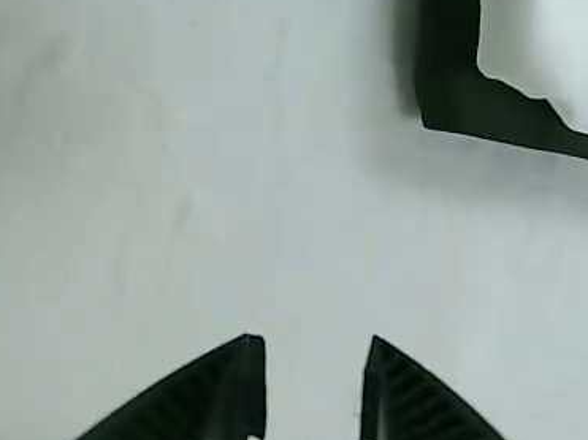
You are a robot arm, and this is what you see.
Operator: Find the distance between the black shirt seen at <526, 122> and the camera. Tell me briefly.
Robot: About 252 millimeters.
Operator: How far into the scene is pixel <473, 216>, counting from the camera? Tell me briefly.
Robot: Its depth is about 280 millimeters.
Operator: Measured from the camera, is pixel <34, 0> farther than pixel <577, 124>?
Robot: Yes
